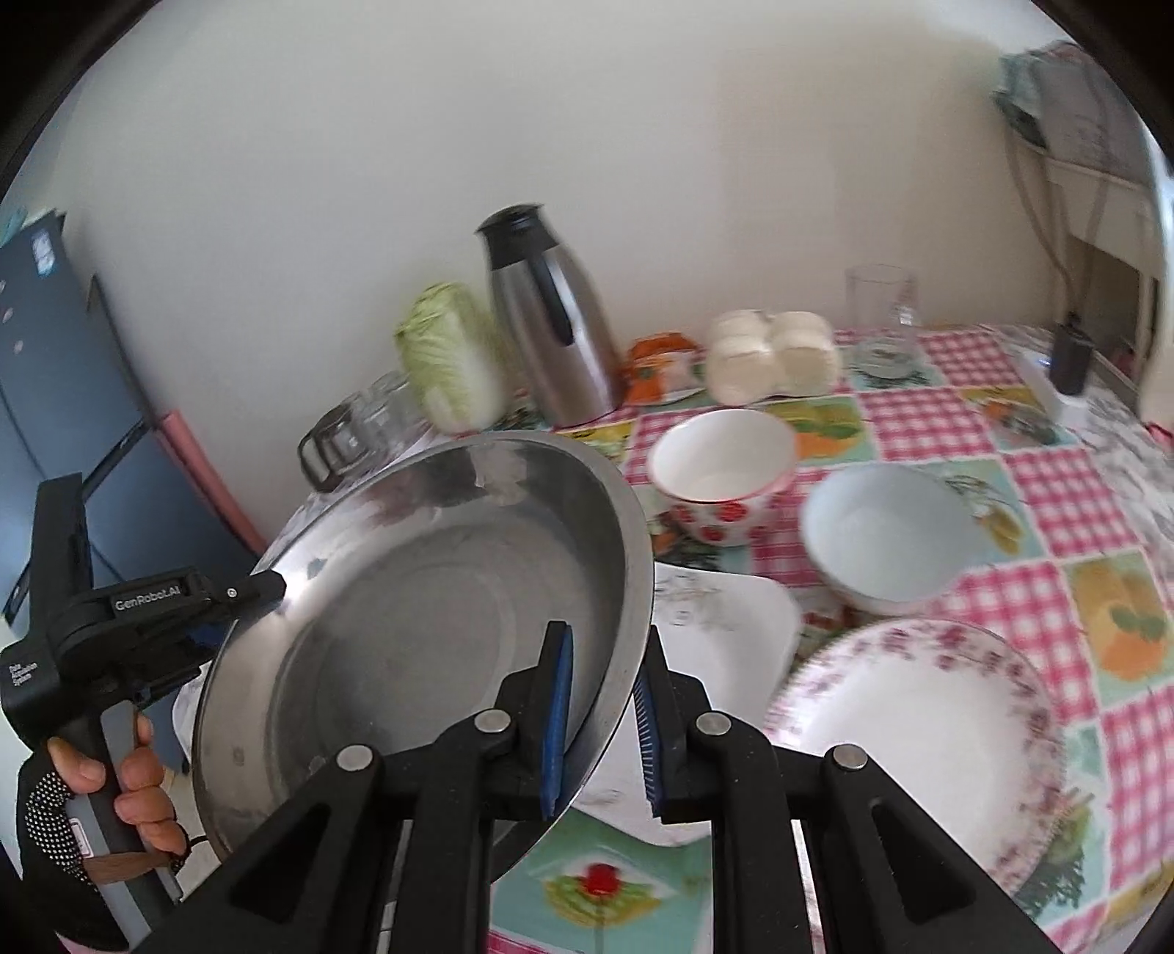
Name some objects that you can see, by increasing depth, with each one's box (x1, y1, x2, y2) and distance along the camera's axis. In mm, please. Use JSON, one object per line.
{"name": "white plate", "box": [573, 563, 802, 845], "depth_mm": 259}
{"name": "red and white bowl", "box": [646, 409, 798, 546], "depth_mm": 354}
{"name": "clear glass cup", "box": [846, 264, 918, 380], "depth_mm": 357}
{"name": "stainless steel thermos", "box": [478, 205, 624, 428], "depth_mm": 413}
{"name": "clear glass cup", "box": [355, 371, 429, 459], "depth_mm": 638}

